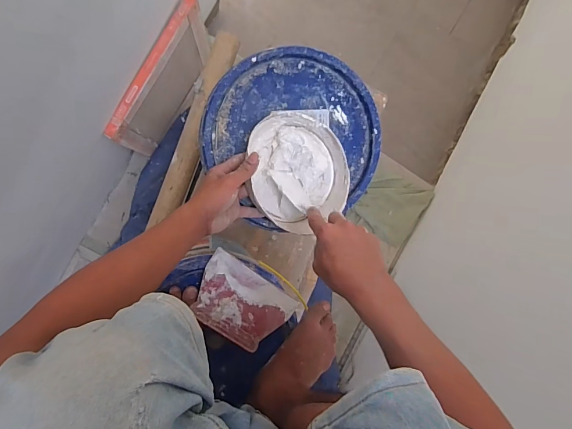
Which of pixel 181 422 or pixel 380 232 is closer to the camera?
pixel 181 422

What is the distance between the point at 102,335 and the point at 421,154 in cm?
210.0

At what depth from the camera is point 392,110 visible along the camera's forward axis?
211.7cm

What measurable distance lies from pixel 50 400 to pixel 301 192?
445 mm

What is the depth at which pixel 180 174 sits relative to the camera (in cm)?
89.6

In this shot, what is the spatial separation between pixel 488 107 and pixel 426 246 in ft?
2.74

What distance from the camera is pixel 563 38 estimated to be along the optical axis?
1.78 meters

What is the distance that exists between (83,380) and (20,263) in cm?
111.0

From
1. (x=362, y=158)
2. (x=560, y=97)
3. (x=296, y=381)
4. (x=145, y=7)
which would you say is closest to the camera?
(x=296, y=381)

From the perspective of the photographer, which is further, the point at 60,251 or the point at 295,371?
the point at 60,251

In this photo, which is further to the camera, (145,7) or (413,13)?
(413,13)

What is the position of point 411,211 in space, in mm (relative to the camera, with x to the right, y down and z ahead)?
(669, -18, 1986)

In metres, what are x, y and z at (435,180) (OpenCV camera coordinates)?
(0.818, -0.189, 2.044)

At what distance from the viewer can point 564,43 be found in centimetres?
177.8

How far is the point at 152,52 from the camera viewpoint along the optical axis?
1177mm

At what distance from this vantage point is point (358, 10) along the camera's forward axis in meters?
2.00

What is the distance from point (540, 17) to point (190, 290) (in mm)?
2224

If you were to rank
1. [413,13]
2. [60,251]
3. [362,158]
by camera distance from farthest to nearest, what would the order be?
[413,13], [60,251], [362,158]

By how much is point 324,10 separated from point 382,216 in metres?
1.18

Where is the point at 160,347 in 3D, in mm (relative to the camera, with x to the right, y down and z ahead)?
(-92, 97, 249)

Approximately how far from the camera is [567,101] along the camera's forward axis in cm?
170.0

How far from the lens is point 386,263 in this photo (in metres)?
2.00

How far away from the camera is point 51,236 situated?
46.20 inches
